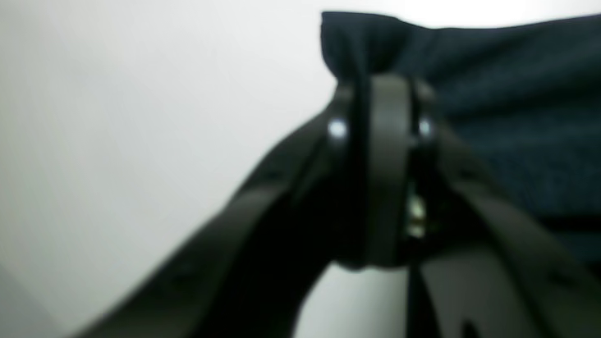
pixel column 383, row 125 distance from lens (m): 0.098
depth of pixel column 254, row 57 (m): 0.245
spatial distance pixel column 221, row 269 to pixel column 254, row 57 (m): 0.194
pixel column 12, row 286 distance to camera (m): 0.297
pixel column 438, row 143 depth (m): 0.094
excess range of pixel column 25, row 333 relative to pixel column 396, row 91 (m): 0.189
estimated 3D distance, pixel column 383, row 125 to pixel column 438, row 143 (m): 0.013
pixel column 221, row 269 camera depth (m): 0.066
